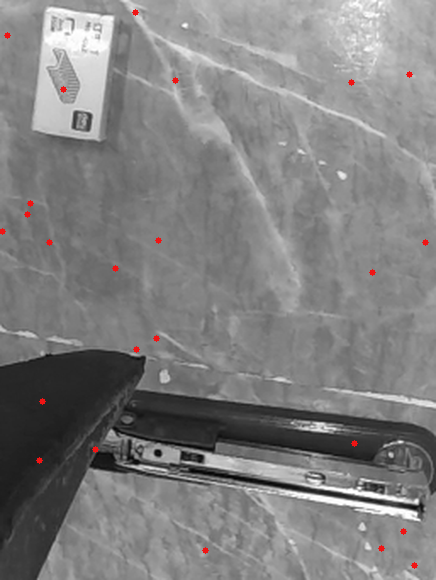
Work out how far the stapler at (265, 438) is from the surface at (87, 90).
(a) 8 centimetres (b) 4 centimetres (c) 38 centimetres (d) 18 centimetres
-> d
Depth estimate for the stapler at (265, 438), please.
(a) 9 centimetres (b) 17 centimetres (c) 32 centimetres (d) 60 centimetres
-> c
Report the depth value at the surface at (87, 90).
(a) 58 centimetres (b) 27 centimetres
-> b
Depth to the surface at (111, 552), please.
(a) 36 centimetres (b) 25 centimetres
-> a
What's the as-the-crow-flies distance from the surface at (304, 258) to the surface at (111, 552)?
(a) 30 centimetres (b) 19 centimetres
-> b
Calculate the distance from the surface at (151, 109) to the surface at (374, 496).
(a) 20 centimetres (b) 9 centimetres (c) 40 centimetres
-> a
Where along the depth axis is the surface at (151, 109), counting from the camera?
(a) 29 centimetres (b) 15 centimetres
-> a
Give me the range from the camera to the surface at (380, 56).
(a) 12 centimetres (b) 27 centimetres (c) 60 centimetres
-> b
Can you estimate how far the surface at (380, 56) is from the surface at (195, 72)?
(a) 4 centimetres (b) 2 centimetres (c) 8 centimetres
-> c
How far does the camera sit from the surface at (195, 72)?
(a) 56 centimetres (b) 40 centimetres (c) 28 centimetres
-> c
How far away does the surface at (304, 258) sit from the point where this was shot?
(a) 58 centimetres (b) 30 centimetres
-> b
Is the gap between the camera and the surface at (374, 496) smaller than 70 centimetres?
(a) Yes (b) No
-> a
